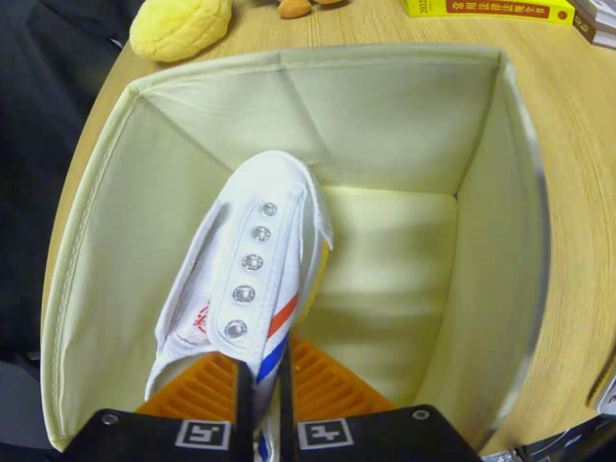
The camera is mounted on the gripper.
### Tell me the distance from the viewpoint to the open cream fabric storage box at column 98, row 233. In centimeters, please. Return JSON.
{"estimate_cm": 14.7}

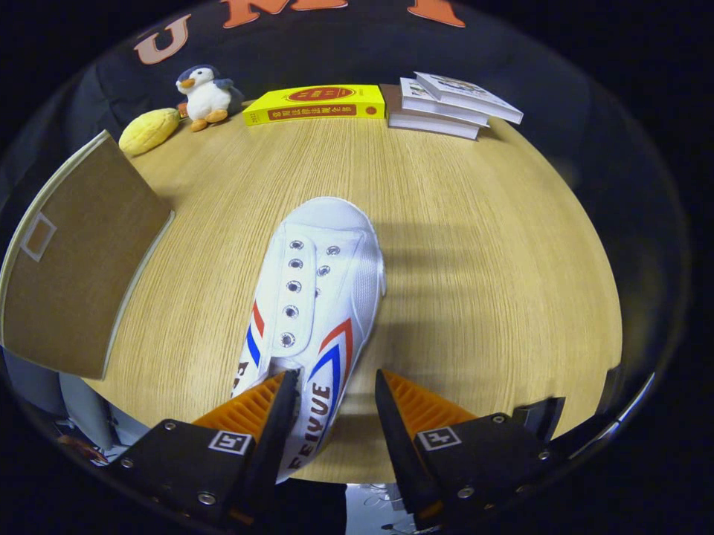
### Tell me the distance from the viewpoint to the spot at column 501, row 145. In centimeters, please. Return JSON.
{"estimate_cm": 35.2}

